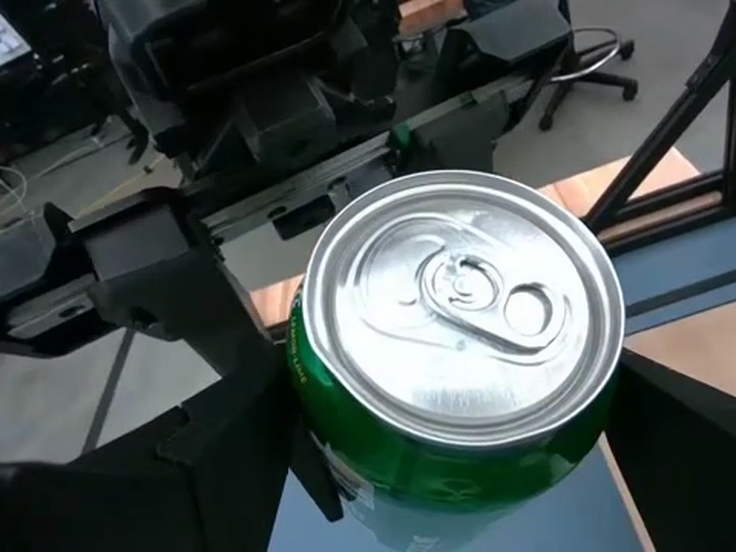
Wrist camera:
Question: What's the depth of the surface at column 371, row 359 in this frame? Round it. Don't use digits.
Answer: four inches

Question: Tell me the distance between the surface at column 244, row 83 and the surface at column 657, row 83. Round it. Don't use digits.
Answer: one hundred two inches

Question: How much farther than the surface at column 491, row 381 is the surface at column 244, row 83 from the camera? Round it. Don't use digits.
Answer: one inch

Question: Quick one: depth of the surface at column 657, row 83? Round it. Don't use digits.
Answer: eighty-five inches

Question: what is distance of the surface at column 431, row 364 to the camera
Round it. Don't use digits.
Answer: four inches

Question: What is the distance between the camera and the surface at column 276, row 371? Round it. Don't use digits.
Answer: four inches

Question: camera to the surface at column 540, row 269 distance pls
Round it. Don't use digits.
Answer: four inches

Question: How far is the surface at column 431, row 364 located from the surface at column 276, row 371? Round it. Don't use digits.
Answer: one inch

